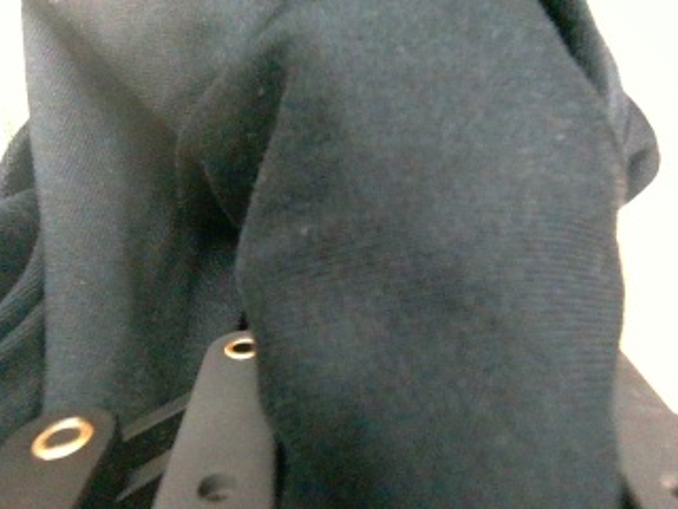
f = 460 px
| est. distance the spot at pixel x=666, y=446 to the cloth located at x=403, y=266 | 46 mm |
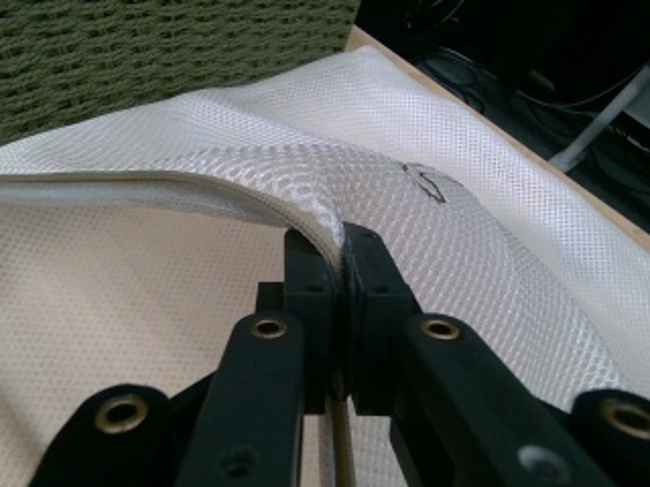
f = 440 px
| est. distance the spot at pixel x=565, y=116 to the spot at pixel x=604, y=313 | 1686 mm |
